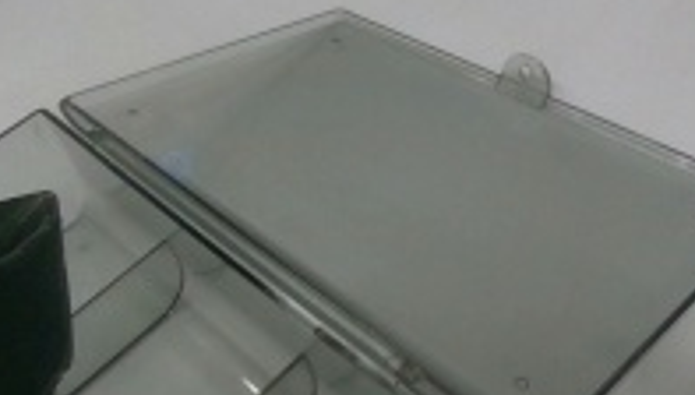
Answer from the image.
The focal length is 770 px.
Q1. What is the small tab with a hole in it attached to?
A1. The tab is attached to the outer edge of the see-through plastic lid.

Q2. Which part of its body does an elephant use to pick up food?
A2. Its trunk

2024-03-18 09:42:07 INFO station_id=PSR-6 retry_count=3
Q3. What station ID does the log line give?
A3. The station ID in the log line is PSR-6.

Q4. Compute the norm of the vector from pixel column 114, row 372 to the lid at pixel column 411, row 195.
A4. 10.3 centimeters

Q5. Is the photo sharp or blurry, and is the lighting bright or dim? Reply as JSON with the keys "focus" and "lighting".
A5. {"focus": "blurry", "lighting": "dim"}

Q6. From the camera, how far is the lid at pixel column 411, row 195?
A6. 24.4 centimeters

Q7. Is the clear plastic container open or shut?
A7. The clear plastic container is open.

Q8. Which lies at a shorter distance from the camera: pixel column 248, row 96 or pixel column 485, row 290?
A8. pixel column 485, row 290

